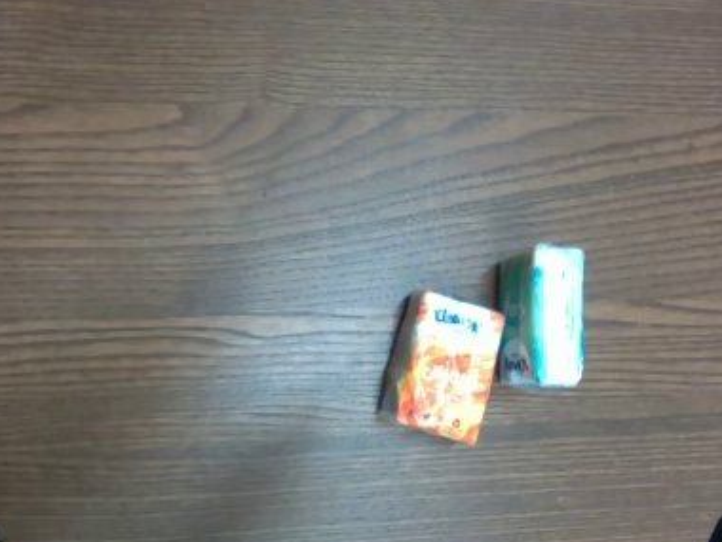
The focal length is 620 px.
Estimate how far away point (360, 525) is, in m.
0.35
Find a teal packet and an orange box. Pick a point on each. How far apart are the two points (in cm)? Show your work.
Teal packet: pixel (544, 274), depth ≈ 32.4 cm
Orange box: pixel (447, 345), depth ≈ 33.6 cm
Difference across the image ≈ 6.1 cm
Depth difference = 33.6 - 32.4 = 1.2 cm
Distance = sqrt(difference across the image^2 + depth difference^2) = sqrt(6.1^2 + 1.2^2) = 6.2 cm
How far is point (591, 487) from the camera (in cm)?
37.3
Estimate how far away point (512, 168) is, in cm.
37.9
